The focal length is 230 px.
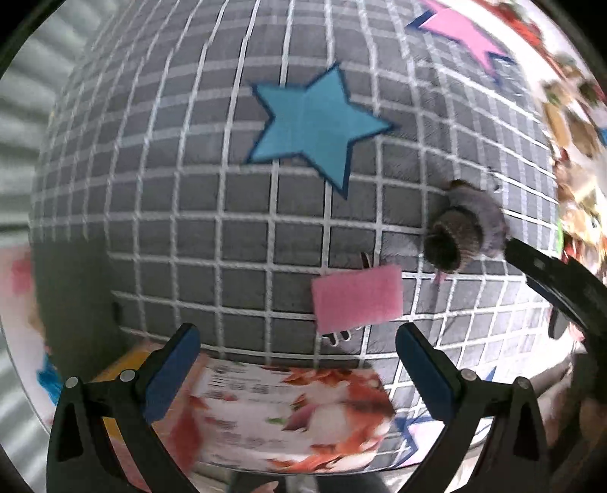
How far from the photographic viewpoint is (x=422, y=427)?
18.3cm

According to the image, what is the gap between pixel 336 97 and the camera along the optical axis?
0.146 metres

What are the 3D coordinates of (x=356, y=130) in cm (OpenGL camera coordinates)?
(4.3, 9.5, -14.9)

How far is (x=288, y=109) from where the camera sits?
149 millimetres

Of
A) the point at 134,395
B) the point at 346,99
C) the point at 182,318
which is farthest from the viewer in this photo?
the point at 182,318

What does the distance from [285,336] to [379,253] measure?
9.5cm

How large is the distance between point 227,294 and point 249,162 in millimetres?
99

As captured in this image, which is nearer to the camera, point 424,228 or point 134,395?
point 134,395

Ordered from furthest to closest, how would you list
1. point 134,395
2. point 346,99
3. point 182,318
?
1. point 182,318
2. point 346,99
3. point 134,395

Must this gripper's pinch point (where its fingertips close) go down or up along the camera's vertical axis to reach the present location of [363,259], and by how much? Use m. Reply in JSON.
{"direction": "up", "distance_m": 0.035}

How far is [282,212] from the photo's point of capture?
16.0cm

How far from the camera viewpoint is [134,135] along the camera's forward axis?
15.3cm

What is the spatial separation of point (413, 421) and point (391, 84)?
12.77 inches

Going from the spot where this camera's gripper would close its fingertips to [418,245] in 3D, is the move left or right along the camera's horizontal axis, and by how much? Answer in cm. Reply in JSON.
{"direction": "right", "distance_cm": 9.1}

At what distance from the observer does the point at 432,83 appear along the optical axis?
0.137 m

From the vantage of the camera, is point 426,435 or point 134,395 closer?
point 134,395

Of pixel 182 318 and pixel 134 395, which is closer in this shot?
pixel 134 395

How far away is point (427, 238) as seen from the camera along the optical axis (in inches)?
6.20

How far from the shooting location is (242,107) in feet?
0.490

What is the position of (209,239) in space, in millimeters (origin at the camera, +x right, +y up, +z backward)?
(-65, 15, -164)

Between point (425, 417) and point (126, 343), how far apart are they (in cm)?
32.9

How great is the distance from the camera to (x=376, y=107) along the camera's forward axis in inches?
5.73

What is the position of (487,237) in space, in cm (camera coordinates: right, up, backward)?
(16.4, 1.9, -15.1)

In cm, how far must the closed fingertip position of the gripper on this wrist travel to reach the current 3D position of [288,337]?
5.2

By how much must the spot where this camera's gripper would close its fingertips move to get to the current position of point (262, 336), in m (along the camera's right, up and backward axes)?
(-0.028, -0.026, -0.045)

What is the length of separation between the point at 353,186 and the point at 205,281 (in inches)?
5.16

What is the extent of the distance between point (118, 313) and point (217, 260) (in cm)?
13.3
